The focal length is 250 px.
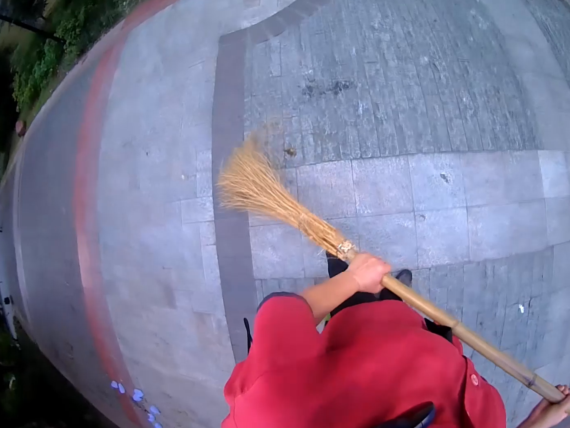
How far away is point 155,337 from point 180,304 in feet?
1.860

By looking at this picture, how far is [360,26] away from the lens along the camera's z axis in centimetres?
127.3

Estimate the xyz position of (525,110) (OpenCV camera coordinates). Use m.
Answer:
(1.500, -0.677, 0.930)

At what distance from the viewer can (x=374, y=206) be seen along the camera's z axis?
4.020 ft

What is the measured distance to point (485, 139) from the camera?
103.4 cm

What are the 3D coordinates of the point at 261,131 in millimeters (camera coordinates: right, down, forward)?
(-146, -491, 1450)

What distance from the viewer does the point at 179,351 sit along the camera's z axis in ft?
5.619

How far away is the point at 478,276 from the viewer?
1.029 metres

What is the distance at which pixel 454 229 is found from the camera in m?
1.091

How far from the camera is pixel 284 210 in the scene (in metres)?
0.807

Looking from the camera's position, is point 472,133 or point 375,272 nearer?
point 375,272

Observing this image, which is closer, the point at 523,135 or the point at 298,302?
the point at 298,302

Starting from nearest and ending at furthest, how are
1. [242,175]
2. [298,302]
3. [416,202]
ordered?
1. [298,302]
2. [242,175]
3. [416,202]

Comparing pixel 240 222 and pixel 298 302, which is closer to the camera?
pixel 298 302

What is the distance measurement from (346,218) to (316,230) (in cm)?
63.6

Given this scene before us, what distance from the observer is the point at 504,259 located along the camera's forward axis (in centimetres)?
98.9

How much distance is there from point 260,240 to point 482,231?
1260 millimetres

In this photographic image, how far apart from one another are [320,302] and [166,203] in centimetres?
154.5

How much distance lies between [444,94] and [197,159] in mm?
1620

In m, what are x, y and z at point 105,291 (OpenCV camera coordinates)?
(-1.975, 0.817, 2.126)

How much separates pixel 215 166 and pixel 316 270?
901mm

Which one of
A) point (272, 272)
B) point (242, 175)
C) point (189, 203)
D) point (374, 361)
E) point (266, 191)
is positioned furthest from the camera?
point (189, 203)

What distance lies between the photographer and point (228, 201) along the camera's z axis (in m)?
1.098
